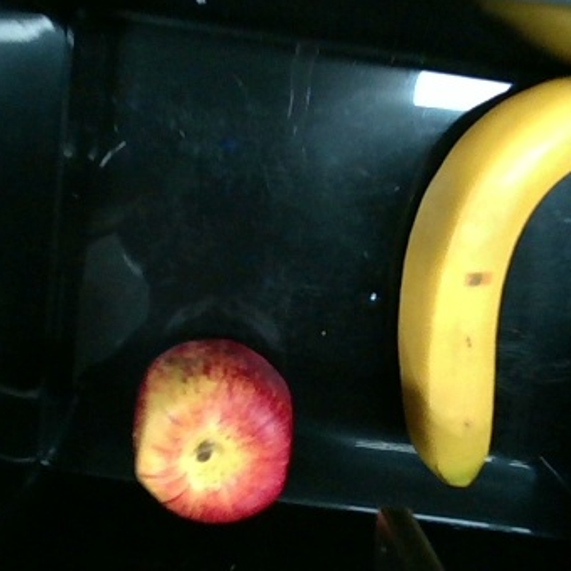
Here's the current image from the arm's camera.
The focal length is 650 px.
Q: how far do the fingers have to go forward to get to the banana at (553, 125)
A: 0.093 m
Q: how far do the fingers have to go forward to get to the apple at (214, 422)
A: 0.086 m
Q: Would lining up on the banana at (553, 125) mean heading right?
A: Yes
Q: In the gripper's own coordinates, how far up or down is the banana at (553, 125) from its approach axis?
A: 0.120 m up
